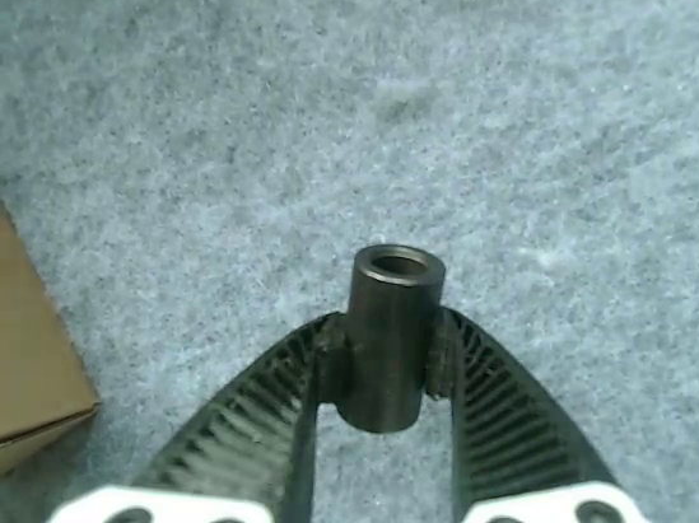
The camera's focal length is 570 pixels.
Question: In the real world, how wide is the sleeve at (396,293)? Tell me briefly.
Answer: The sleeve at (396,293) has a width of 1.7 centimetres.

